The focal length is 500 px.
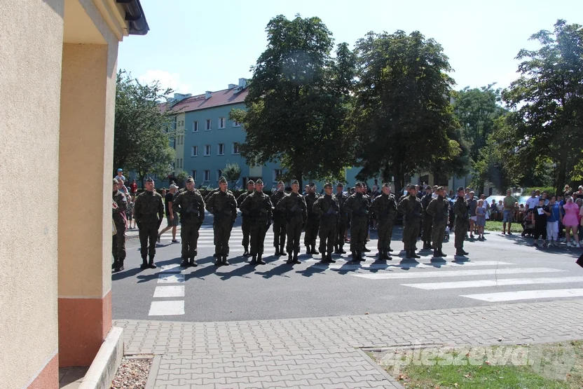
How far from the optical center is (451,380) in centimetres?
468

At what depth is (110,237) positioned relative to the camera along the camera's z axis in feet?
16.0

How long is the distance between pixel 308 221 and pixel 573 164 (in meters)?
17.3

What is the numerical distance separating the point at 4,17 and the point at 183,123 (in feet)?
210

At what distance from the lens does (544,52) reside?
1006 inches

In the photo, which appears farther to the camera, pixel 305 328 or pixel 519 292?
pixel 519 292

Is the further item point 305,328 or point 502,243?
point 502,243

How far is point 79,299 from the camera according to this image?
4.62 metres

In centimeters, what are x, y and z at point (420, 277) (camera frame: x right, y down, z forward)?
(272, 175, 1058)

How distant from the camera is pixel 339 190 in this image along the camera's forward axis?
15625mm

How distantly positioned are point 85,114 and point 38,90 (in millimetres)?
1873

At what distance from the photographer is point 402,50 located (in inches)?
1150

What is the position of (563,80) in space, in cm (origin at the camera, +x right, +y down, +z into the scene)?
(1345, -564, 2486)

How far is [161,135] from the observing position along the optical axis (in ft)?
102

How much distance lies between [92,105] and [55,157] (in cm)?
173

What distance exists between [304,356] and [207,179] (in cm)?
5653

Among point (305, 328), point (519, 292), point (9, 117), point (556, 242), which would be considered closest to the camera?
point (9, 117)

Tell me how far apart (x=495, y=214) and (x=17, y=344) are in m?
30.7

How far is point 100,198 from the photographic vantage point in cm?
457

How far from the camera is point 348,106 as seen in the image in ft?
112

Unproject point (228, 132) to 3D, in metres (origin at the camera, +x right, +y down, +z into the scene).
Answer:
(-7.36, -7.16, 58.41)

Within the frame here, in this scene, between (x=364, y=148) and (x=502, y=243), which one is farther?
(x=364, y=148)

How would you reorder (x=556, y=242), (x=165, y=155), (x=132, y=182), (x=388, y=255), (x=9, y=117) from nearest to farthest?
(x=9, y=117)
(x=388, y=255)
(x=556, y=242)
(x=132, y=182)
(x=165, y=155)
